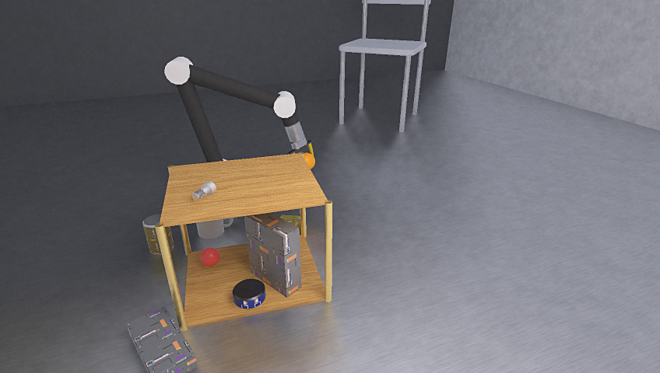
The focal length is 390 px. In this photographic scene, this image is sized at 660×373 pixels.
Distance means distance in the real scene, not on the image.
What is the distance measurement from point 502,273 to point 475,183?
613 millimetres

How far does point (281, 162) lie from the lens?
111.4 centimetres

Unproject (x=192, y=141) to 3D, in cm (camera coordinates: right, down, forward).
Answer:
(-75.5, -25.0, 212.5)

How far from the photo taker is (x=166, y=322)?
922 mm

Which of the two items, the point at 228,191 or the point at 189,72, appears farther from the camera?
the point at 189,72

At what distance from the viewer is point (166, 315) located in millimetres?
944

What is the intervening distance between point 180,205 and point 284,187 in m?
0.248

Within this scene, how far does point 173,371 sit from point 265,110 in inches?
80.76

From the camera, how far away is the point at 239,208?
87.8 cm

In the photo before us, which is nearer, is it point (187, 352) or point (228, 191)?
point (187, 352)

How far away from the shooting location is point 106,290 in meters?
1.077

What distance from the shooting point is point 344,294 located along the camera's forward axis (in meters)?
1.067

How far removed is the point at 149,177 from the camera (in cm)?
171.5

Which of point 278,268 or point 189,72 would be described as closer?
point 278,268

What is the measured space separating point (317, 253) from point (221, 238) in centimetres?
33.6

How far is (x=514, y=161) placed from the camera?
1.895m

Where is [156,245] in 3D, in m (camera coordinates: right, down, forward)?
(-0.539, 0.182, 1.198)

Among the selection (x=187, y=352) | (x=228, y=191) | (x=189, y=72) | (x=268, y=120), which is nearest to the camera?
(x=187, y=352)

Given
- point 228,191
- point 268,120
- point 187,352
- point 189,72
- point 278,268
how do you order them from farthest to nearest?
point 268,120
point 189,72
point 278,268
point 228,191
point 187,352

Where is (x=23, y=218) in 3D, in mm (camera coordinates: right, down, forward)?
(-1115, 118, 1407)

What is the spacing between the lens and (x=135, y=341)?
34.38 inches

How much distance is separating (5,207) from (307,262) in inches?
48.12

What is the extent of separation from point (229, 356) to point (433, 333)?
0.488 m
